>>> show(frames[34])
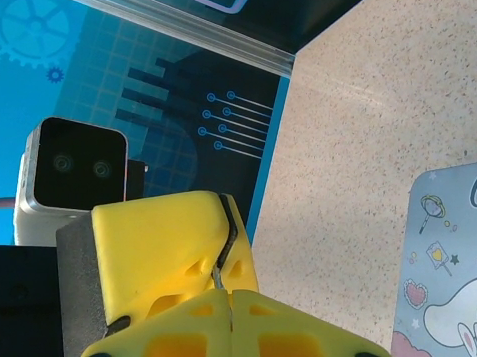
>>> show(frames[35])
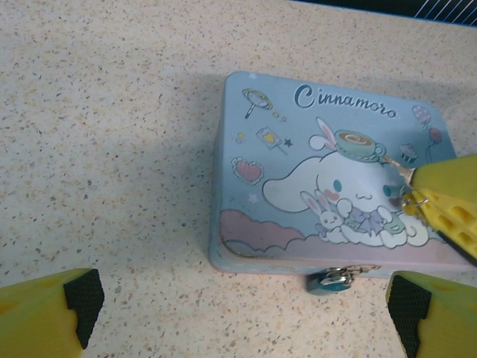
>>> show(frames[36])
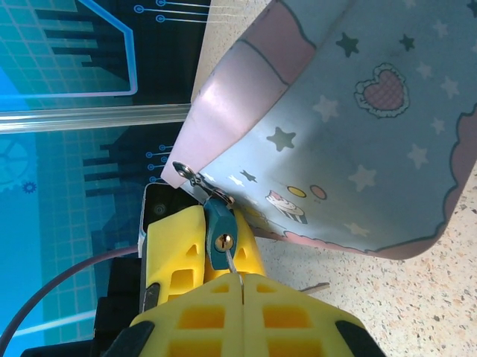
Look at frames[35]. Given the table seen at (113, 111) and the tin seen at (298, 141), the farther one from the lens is the table.
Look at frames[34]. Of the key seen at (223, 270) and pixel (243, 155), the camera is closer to the key seen at (223, 270).
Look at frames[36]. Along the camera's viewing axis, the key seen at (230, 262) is 12.5 centimeters out.
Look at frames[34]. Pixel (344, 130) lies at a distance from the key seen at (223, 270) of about 44.9 centimeters.
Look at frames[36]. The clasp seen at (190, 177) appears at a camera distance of 14.5 centimeters.
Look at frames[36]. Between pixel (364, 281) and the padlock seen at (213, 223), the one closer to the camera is the padlock seen at (213, 223).
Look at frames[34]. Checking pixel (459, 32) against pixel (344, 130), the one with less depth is pixel (459, 32).
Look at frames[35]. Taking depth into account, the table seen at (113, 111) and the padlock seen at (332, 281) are 22.3 centimeters apart.
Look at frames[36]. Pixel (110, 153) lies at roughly 79.3 centimeters from the camera.
